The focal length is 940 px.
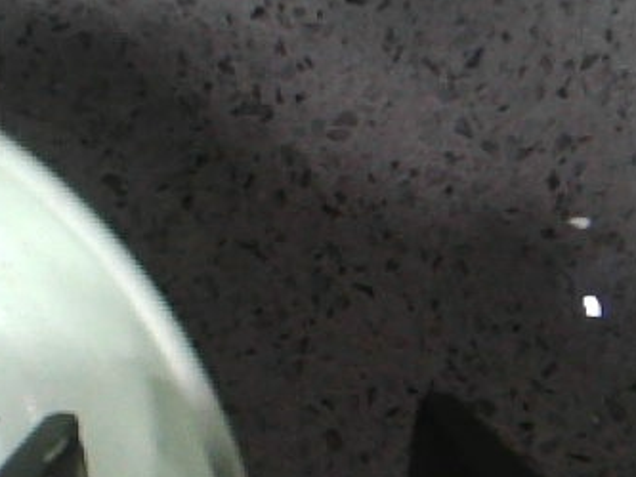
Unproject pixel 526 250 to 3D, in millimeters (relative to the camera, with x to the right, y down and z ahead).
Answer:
(33, 2, 155)

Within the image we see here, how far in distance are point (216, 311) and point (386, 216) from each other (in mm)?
31

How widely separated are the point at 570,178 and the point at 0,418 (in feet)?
0.322

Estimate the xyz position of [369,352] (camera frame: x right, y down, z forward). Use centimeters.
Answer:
(0.8, 1.8, 15.3)

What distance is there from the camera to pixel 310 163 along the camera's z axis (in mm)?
152

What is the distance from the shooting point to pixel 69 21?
0.486 ft

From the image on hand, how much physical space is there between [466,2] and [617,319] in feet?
0.185

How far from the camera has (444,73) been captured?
15.3 cm

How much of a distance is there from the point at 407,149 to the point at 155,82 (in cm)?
4.2

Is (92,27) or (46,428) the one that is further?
(92,27)

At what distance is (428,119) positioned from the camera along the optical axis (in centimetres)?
15.3

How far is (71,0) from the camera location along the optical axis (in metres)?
0.148

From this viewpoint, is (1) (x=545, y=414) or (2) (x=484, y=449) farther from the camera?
(1) (x=545, y=414)

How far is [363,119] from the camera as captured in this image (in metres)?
0.152

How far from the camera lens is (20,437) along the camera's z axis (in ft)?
0.479

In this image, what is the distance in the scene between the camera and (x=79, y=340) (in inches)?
5.16

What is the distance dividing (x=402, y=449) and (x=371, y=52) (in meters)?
0.064

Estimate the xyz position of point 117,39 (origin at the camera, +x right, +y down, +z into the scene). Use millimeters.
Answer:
(-32, -32, 149)

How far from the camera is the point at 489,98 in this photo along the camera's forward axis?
0.504 ft

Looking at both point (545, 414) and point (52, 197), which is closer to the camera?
point (52, 197)

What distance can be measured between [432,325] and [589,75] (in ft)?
0.155
